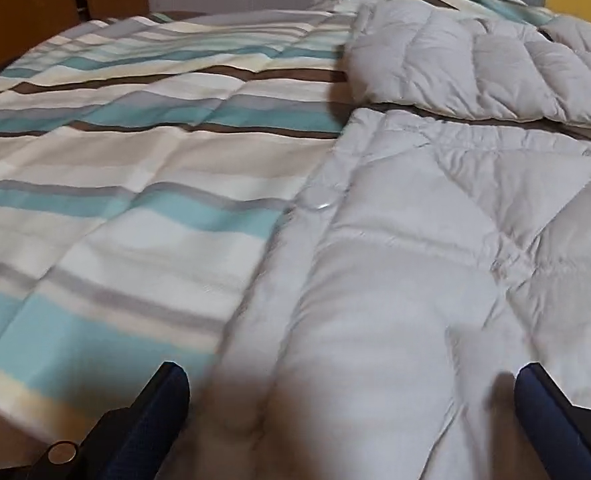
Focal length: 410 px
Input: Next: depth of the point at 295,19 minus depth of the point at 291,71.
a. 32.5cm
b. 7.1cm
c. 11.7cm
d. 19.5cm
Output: c
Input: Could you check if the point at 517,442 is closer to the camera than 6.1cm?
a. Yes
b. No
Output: b
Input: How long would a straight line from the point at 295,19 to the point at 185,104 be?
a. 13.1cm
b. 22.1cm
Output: b
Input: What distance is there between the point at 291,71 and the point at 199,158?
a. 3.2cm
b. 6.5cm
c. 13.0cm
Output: c
